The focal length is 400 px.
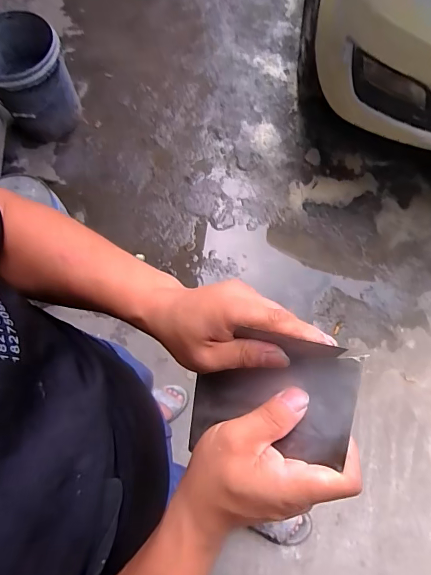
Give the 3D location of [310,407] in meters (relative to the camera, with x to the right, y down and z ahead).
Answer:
(0.067, 0.083, 0.286)

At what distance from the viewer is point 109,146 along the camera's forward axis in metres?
1.76

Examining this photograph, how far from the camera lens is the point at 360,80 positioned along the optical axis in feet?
3.85

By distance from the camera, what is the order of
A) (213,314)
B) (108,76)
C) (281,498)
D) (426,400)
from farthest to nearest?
(108,76) > (426,400) > (213,314) > (281,498)

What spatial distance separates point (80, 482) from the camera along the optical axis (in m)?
0.29

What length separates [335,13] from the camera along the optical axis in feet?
3.70

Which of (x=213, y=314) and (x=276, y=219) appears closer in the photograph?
(x=213, y=314)

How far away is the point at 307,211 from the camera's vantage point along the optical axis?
1.70 m

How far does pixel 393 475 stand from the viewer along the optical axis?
1.32m

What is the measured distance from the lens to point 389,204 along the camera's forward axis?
168.0 cm

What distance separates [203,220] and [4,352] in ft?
4.75

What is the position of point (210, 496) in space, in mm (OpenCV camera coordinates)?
(-3, 134, 264)

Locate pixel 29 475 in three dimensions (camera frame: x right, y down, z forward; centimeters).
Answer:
(-12.0, 12.1, 26.3)

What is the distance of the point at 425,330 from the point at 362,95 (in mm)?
889

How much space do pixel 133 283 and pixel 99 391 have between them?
9.4 centimetres

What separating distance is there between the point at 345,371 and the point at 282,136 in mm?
1701

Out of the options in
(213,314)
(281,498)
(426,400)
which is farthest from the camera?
(426,400)

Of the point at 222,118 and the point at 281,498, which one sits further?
the point at 222,118

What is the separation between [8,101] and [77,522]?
5.319ft

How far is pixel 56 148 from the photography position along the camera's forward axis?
1.76 metres

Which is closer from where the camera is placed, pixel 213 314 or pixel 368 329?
pixel 213 314

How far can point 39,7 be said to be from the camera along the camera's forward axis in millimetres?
1953

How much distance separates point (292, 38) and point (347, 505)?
201.5cm
